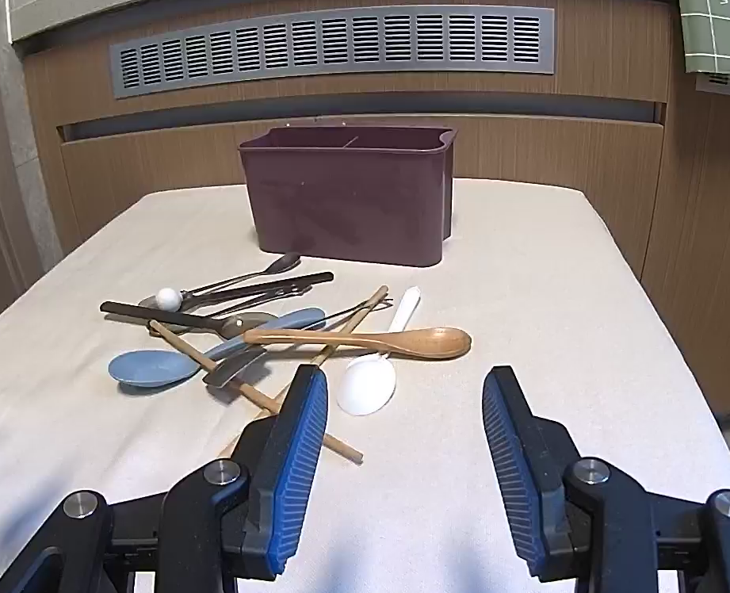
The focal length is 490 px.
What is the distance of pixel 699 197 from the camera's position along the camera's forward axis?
0.53 metres

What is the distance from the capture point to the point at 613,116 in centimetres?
51.4

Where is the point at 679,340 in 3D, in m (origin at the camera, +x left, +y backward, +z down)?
(-0.489, -0.651, 0.079)

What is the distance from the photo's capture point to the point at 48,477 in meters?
0.23

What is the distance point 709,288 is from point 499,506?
597 millimetres

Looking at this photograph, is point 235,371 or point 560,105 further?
point 560,105

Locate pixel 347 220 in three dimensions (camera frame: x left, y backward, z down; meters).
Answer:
(0.015, -0.418, -0.065)

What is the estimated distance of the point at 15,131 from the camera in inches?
23.91

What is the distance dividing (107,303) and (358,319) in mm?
217

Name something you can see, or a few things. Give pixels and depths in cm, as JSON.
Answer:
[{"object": "blue spoon", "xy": [151, 368], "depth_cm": 30.7}, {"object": "dark maroon utensil holder", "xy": [351, 203], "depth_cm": 40.8}, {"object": "cloth-covered table", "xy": [563, 286], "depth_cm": 37.5}, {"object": "wooden spoon", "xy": [390, 340], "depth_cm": 31.8}, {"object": "white spoon", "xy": [370, 383], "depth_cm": 29.6}]

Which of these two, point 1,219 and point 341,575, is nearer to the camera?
point 341,575

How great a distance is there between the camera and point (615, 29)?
455 millimetres

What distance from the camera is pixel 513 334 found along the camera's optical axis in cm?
32.8

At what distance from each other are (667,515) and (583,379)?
0.753 ft

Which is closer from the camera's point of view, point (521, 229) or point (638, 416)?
point (638, 416)

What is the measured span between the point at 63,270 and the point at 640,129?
699 millimetres

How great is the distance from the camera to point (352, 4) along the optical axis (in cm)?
49.8

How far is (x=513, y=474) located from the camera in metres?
0.09
